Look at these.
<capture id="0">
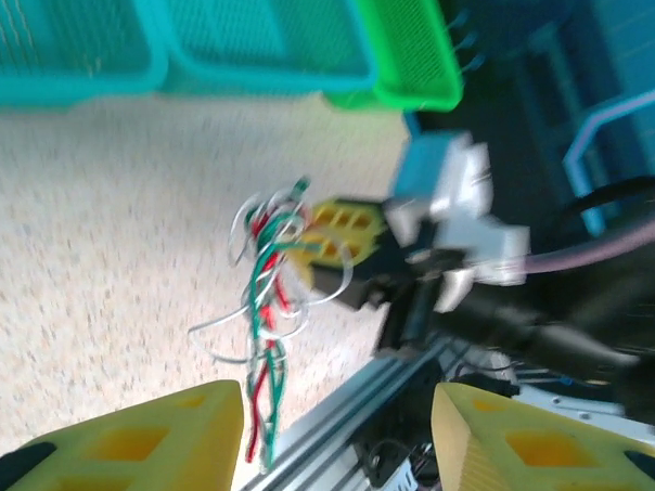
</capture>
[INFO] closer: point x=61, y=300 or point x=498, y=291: Point x=498, y=291.
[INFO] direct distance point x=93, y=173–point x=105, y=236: 5.5 centimeters.
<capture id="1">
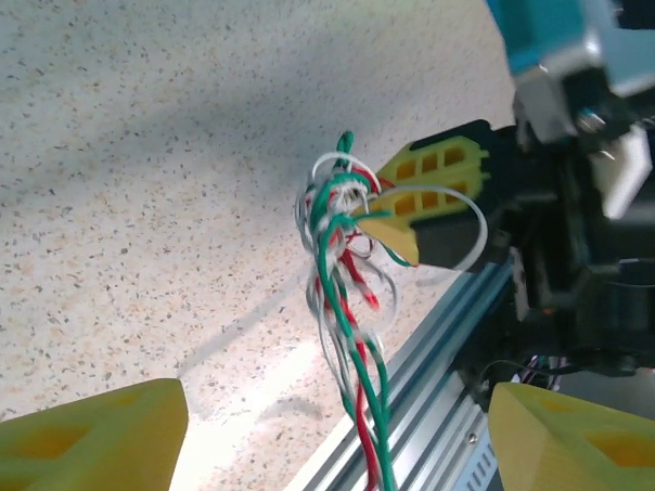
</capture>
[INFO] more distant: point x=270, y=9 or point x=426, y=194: Point x=270, y=9.
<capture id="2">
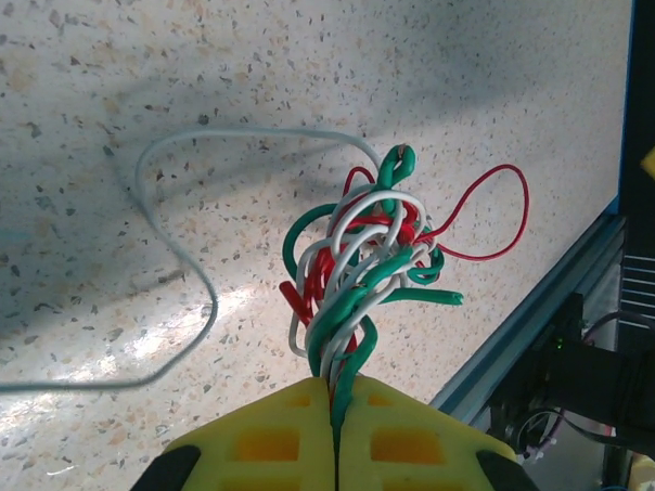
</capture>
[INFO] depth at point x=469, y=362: 29.3 centimeters.
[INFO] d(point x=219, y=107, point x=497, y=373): 29.4 centimeters.
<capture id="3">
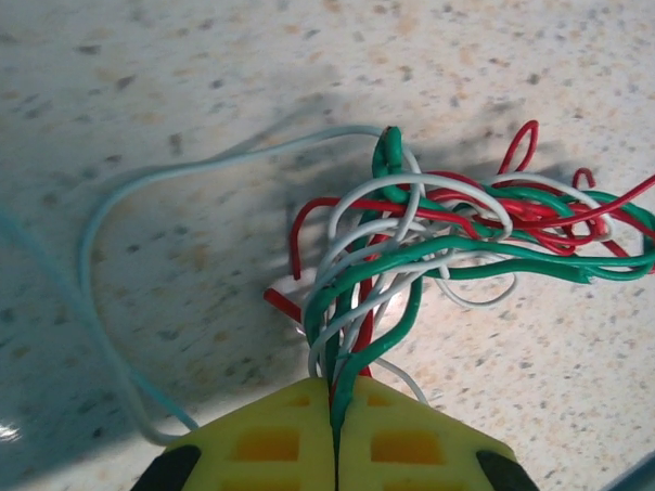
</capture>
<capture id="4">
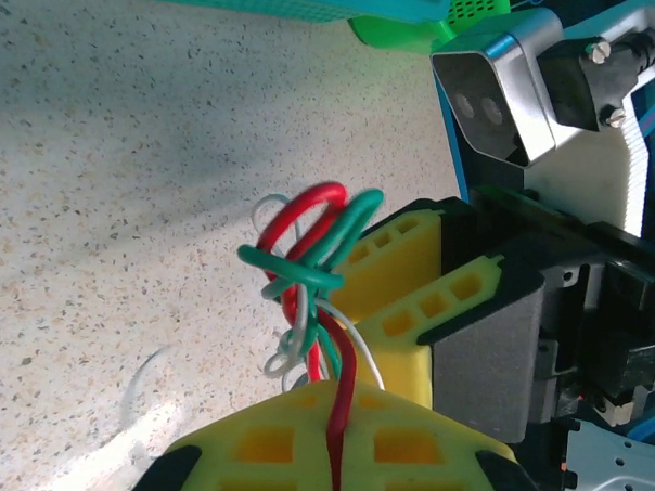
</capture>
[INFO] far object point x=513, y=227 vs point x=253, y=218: Point x=253, y=218.
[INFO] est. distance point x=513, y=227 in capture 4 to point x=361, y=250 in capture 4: 5.8 centimeters.
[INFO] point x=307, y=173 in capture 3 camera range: 10.0 centimeters.
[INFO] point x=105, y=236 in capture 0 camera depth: 35.0 centimeters.
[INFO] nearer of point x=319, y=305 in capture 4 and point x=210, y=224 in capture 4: Point x=319, y=305 in capture 4.
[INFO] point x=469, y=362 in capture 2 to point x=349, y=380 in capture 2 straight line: 23.9 centimeters.
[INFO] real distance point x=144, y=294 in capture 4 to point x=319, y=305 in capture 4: 16.0 centimeters.
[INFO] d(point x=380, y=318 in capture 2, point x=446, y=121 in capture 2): 11.2 centimeters.
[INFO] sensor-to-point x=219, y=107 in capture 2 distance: 13.7 centimeters.
